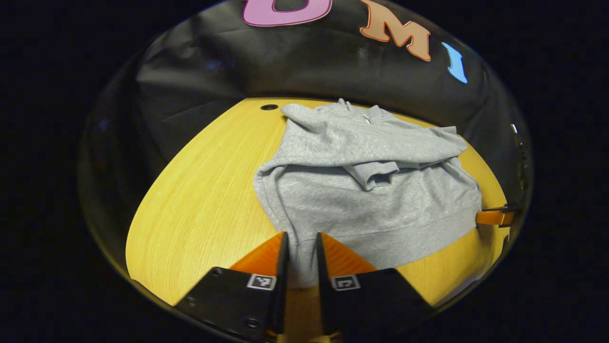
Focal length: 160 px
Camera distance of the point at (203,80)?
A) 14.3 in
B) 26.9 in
A)
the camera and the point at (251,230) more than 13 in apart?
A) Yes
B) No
B)
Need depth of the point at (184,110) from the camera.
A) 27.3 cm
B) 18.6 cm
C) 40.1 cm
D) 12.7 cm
C)
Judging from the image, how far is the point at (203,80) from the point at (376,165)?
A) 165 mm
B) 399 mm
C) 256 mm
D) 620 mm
D)
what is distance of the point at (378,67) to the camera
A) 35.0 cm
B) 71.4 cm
A)
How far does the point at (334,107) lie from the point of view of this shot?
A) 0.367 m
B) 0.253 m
A)
